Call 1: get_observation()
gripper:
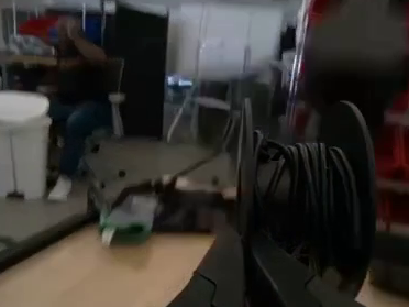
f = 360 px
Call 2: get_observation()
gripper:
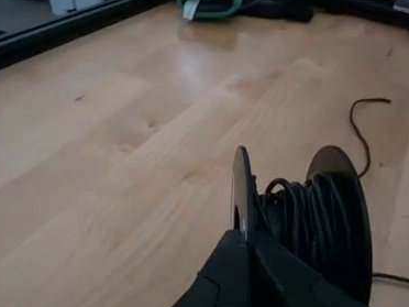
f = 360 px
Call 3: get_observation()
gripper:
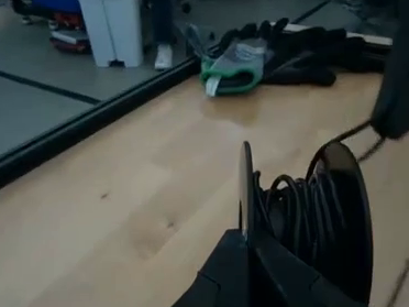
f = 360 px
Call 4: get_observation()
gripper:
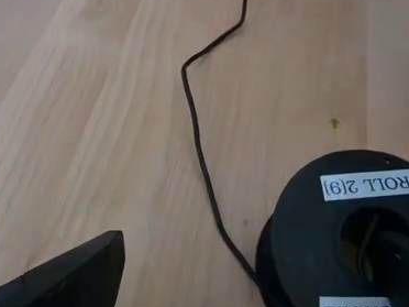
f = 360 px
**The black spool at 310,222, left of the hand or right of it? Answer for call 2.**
Easy: right.

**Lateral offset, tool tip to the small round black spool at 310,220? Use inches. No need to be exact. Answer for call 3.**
1 in right, more or less.

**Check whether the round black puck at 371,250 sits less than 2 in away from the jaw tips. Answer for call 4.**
Yes

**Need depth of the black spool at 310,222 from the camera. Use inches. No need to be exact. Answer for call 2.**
Approximately 5 in.

